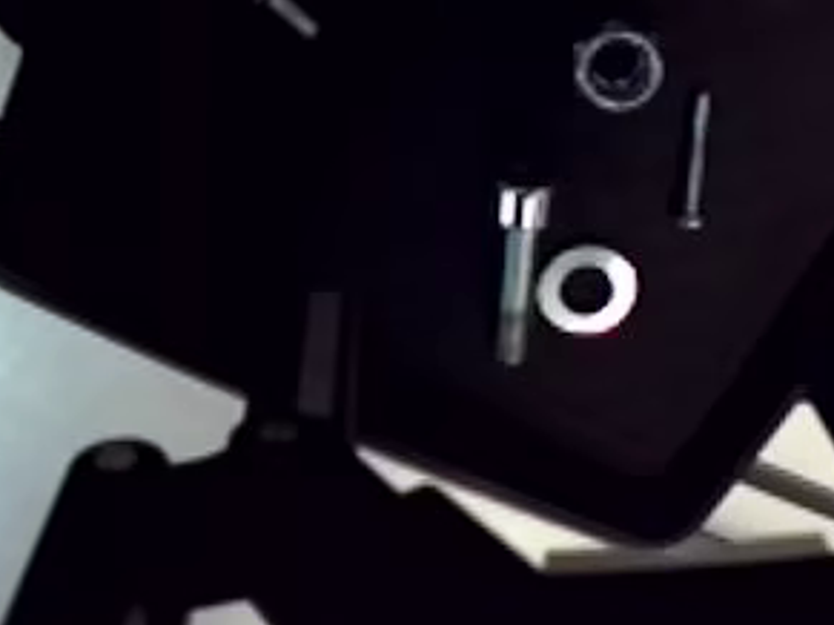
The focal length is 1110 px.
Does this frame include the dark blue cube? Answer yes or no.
No
Give the pixel coordinates of the silver socket-head steel bolt.
<520, 259>
What gripper opening do I need for the bright flat steel washer? Reply in plain English.
From the image, the width of the bright flat steel washer is estimated at 2.4 cm.
Is there a short silver screw in this image? Answer yes or no.
Yes
Give a pixel on a thin silver pin, and its distance along the optical axis in cm.
<697, 167>, 24.5 cm
